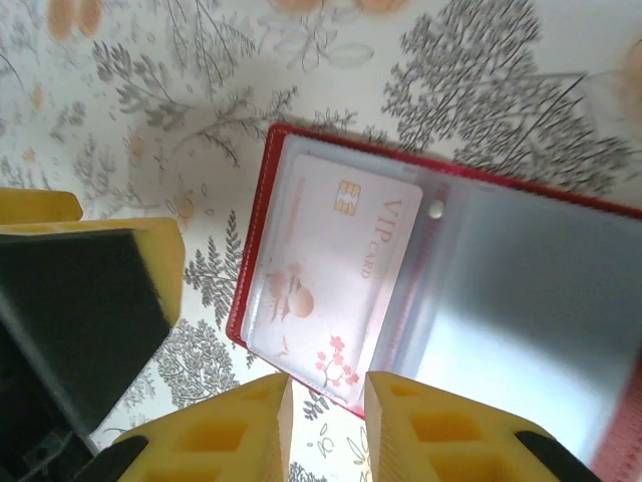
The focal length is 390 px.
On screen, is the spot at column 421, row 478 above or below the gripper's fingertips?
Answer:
below
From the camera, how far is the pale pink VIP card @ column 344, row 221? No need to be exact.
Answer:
16 centimetres
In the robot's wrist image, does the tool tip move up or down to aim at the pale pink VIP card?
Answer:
up
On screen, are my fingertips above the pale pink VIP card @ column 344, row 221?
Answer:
no
